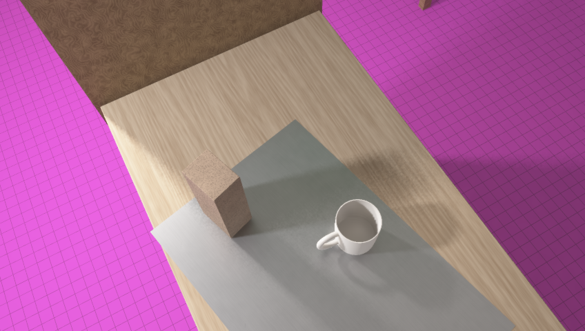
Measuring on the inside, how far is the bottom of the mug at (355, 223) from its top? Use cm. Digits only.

7

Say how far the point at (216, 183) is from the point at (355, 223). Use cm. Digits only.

28

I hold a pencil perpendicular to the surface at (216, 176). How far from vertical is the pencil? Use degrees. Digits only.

0

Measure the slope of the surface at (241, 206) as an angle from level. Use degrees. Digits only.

90

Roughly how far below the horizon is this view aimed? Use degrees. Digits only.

63

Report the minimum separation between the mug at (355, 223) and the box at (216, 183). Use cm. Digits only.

14

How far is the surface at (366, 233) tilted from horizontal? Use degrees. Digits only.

0

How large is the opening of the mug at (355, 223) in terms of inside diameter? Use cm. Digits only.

8

